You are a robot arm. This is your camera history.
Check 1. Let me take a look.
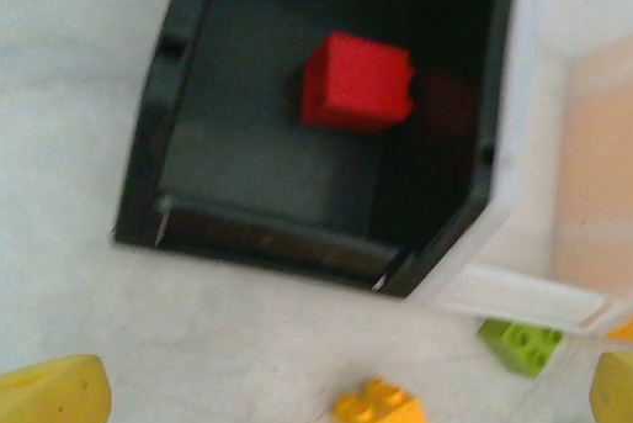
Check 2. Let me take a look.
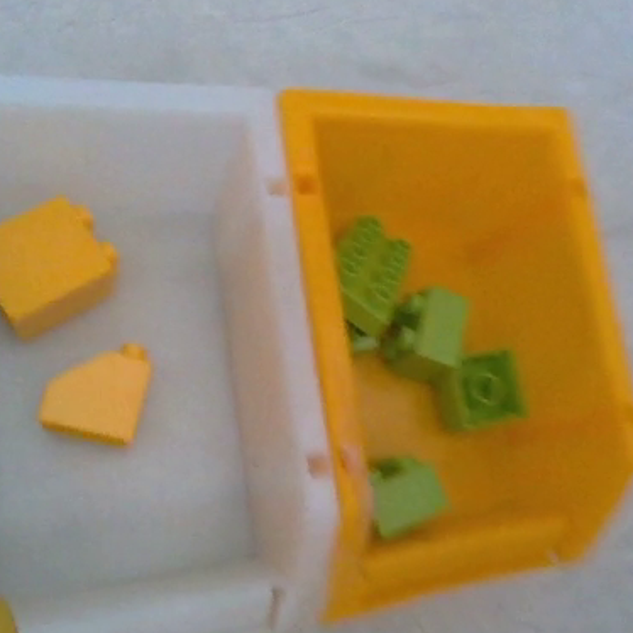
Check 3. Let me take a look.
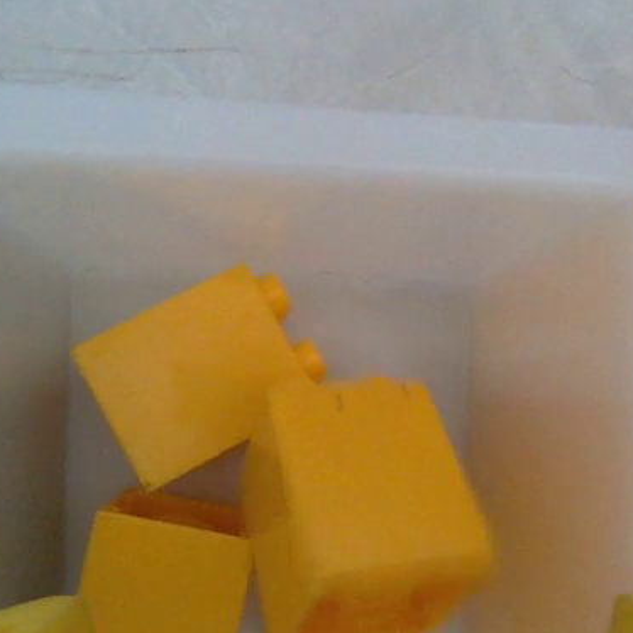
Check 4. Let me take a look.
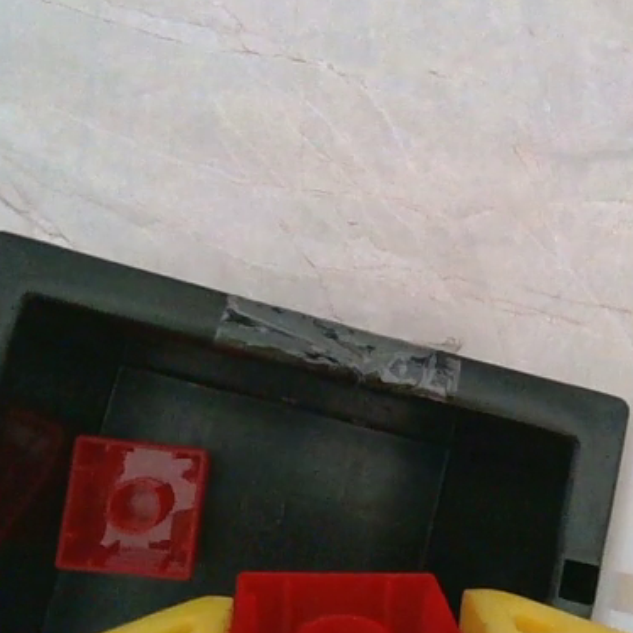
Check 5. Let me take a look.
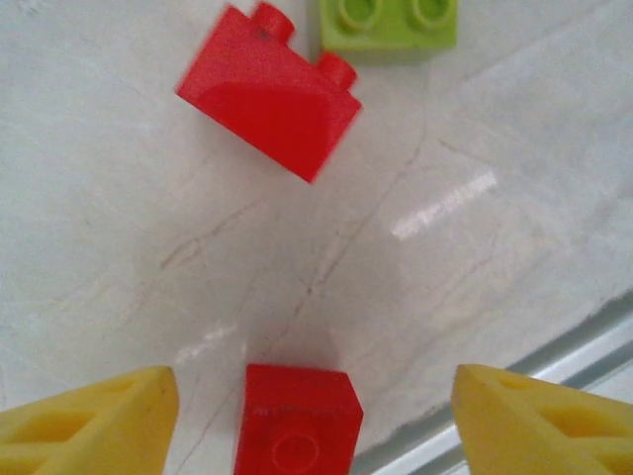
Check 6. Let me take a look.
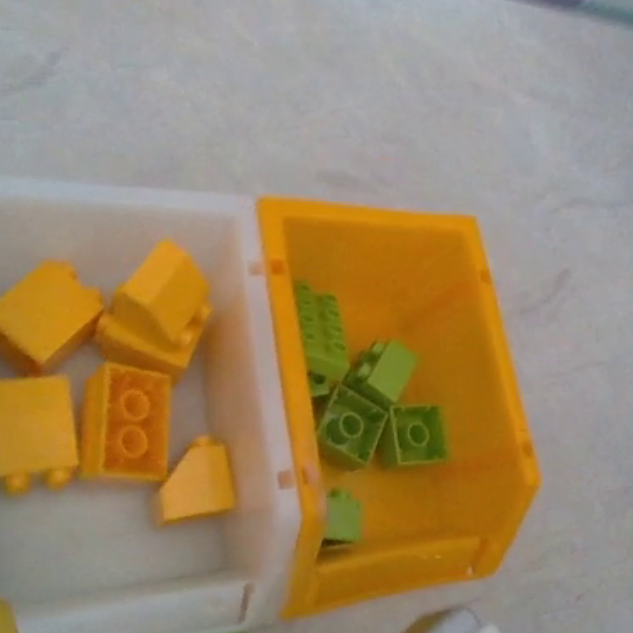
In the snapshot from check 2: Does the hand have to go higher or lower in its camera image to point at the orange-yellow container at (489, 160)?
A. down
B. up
B.
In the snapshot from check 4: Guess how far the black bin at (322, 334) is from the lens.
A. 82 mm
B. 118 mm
B.
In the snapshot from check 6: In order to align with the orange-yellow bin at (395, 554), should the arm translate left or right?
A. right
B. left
A.
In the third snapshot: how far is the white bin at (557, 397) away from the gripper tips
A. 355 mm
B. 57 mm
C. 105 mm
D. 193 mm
B.
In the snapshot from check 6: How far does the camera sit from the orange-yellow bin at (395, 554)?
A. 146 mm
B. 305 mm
B.
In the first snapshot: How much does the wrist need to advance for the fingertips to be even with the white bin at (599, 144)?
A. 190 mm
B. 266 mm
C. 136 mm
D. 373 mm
A.
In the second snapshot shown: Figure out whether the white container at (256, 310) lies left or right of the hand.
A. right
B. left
B.
